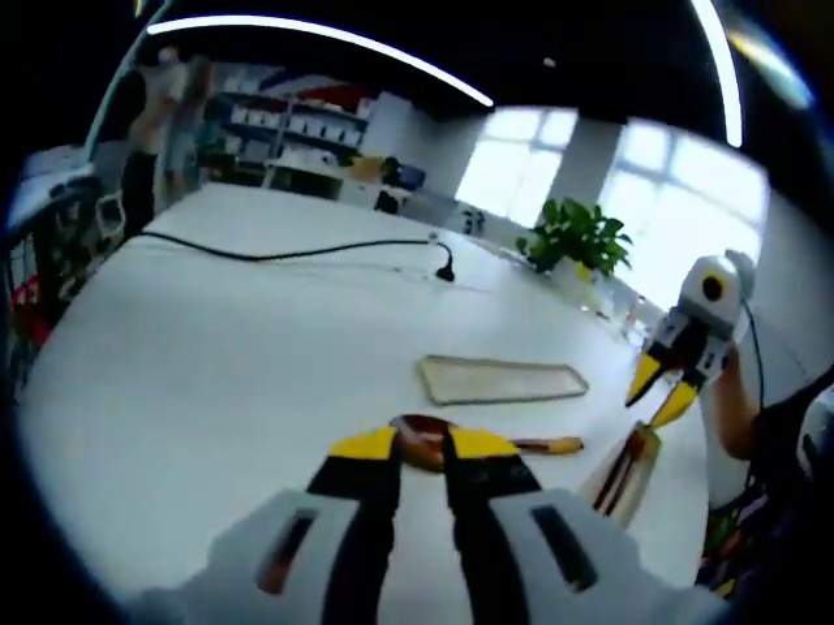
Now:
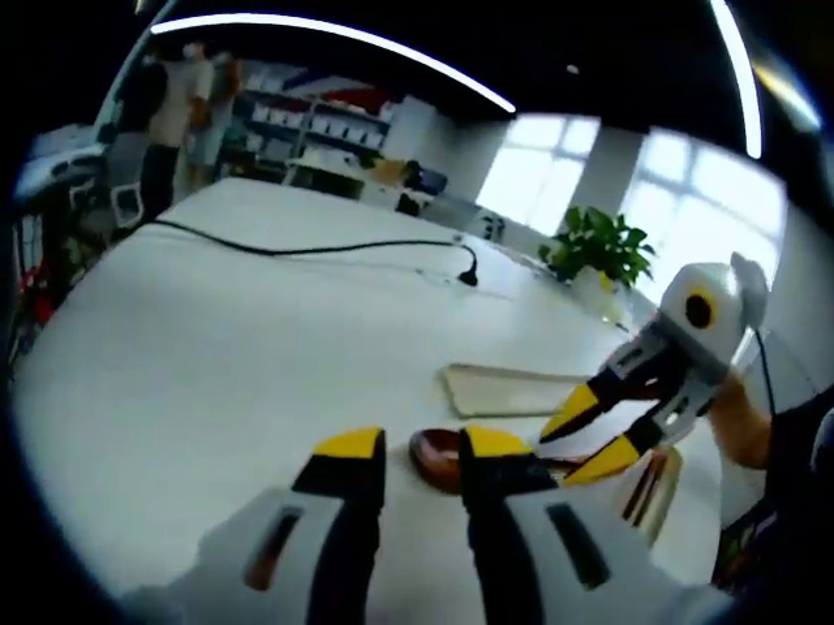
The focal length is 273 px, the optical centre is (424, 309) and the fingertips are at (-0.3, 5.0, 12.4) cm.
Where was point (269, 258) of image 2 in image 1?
[253, 264]
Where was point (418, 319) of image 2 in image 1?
[398, 316]
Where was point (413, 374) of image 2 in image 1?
[392, 367]
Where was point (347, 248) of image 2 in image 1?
[327, 250]
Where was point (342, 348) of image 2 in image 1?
[327, 347]
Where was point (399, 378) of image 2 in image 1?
[380, 371]
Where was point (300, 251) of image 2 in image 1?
[283, 256]
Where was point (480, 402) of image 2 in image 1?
[457, 391]
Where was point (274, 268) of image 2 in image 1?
[259, 274]
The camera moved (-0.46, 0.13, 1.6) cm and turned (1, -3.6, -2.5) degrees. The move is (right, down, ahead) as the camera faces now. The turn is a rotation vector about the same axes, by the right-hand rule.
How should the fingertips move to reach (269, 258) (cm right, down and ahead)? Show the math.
In image 1: (253, 264)
Lens distortion: too large to triangulate
Depth: about 26.9 cm
Right of the camera: about -17.6 cm
Down from the camera: about -5.8 cm
Offset = (right, down, depth) - fingertips = (-17.6, -5.8, 26.9) - (-0.3, 5.0, 12.4) = (-17.3, -10.8, 14.5) cm
Between the fingers? no
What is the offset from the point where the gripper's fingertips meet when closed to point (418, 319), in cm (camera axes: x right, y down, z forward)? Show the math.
In image 1: (398, 316)
Lens distortion: small
With the camera's turn undone = (398, 316) rotated by (-1, 3.6, 2.5) degrees = (415, 320)
Shift in x = 415 - 418 = -3 px, too small to triangulate
Depth: about 28.3 cm
Right of the camera = (x - centre x) * depth / focal length = (418 - 424) * 28.3 / 273 = -0.6 cm
Down from the camera = (y - centre y) * depth / focal length = (319 - 309) * 28.3 / 273 = 1.0 cm
Offset = (right, down, depth) - fingertips = (-0.6, 1.0, 28.3) - (-0.3, 5.0, 12.4) = (-0.3, -4.0, 15.9) cm
Between the fingers? no
